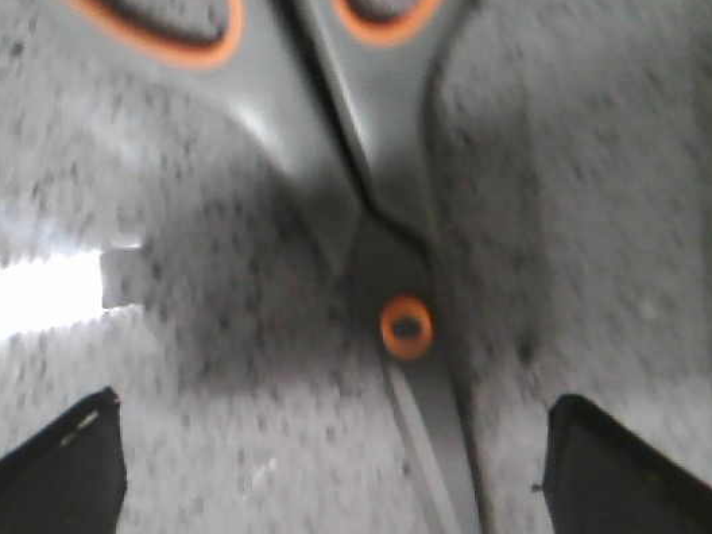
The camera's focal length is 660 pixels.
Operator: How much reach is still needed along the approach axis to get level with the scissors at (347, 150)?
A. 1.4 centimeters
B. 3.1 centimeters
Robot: B. 3.1 centimeters
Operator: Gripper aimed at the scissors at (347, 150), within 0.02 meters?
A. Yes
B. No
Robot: B. No
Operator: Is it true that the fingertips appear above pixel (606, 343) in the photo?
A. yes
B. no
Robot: B. no
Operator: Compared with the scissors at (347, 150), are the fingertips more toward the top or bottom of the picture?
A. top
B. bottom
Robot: B. bottom
